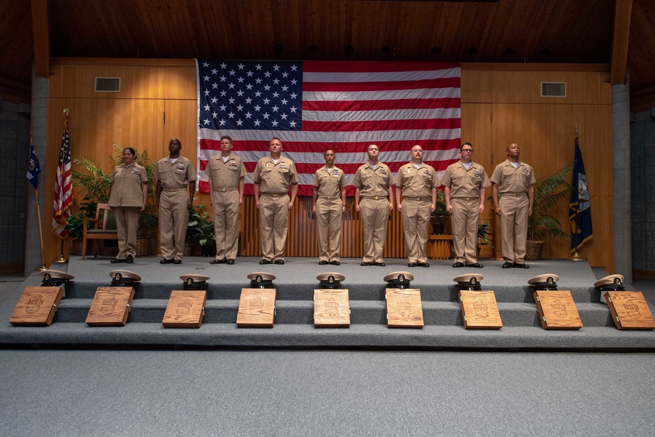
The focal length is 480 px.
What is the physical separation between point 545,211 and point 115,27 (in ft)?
24.7

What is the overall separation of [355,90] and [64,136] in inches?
185

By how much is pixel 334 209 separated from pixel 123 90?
170 inches

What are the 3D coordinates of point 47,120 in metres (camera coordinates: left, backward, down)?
(4.52, -7.68, -1.59)

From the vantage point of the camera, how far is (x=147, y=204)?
753cm

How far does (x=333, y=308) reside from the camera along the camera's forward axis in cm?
389

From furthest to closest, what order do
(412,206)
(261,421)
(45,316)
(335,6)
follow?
(335,6)
(412,206)
(45,316)
(261,421)

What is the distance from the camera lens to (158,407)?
2.41 meters

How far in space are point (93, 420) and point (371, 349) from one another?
6.69 ft

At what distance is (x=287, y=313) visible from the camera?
13.1 feet

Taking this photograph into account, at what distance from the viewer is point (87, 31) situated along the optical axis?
7.68 m

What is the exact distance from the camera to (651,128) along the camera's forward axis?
8406 millimetres

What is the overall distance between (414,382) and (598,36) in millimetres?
7331

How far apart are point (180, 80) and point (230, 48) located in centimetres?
98

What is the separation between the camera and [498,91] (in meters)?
7.89

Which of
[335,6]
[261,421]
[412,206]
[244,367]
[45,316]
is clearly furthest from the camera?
[335,6]

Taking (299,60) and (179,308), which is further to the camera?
(299,60)

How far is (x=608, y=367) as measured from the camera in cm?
326

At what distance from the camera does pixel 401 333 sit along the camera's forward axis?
12.1 ft

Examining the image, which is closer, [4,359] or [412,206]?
[4,359]

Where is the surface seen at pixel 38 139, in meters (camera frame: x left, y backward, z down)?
(4.64, -7.62, -1.27)

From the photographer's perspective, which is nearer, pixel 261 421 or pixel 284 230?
pixel 261 421

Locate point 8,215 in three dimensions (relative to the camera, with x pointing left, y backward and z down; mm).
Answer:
(5726, -8547, -47)
